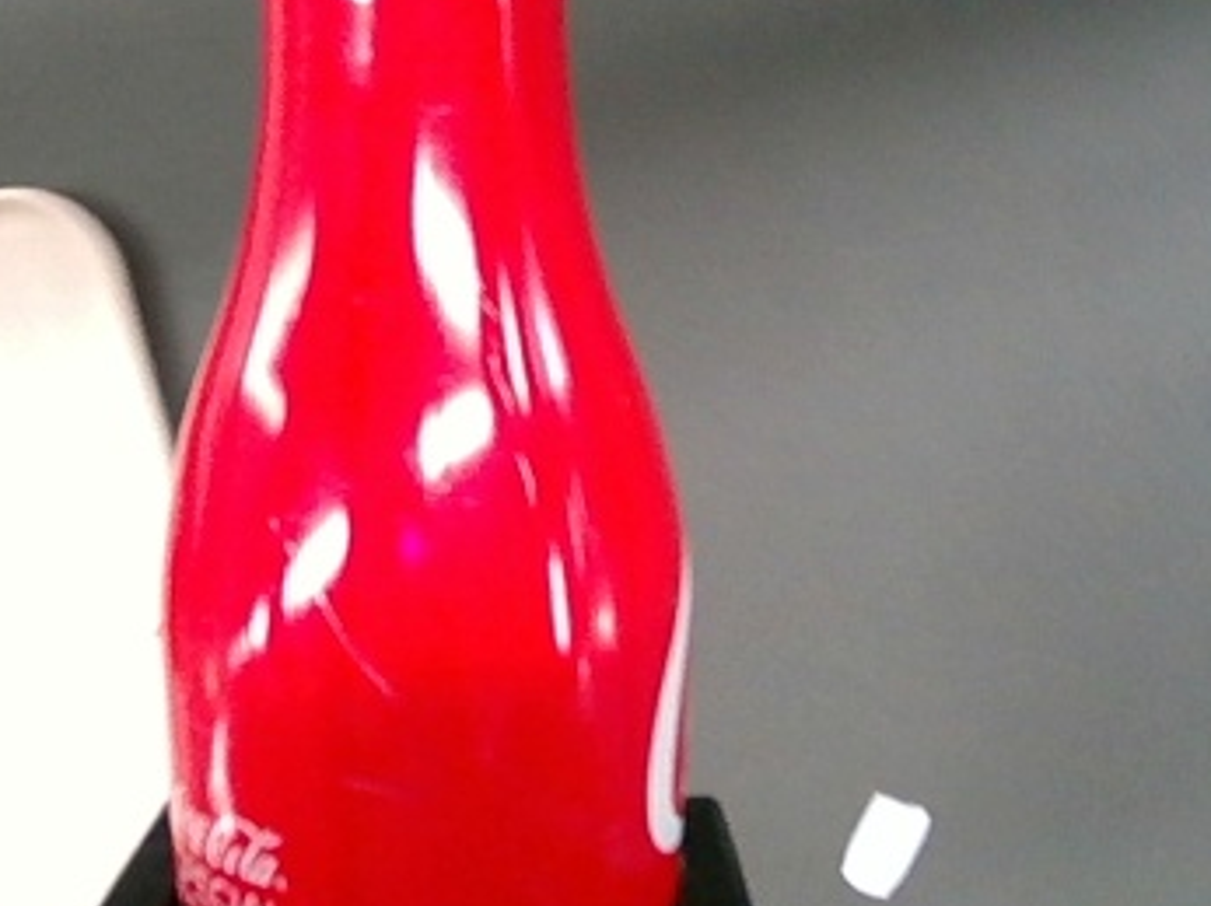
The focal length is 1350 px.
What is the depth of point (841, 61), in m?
0.411
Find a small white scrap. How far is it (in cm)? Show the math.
Location: (894, 827)
Opposite edges: (861, 893), (906, 802)
Apparent span = √((906 - 861)² + (893 - 802)²) = 102 px
Actual span ≈ 3.1 cm
Depth = focal length · actual span / apparent span = 1350 · 3.1 / 102 = 41.0 cm
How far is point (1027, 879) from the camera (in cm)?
41.2
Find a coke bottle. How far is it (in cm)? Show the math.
Location: (428, 564)
Opposite edges: (180, 465), (666, 465)
Apparent span = 666 - 180 = 486 px
Actual span ≈ 4.3 cm
Depth = focal length · actual span / apparent span = 1350 · 4.3 / 486 = 11.9 cm
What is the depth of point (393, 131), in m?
0.109
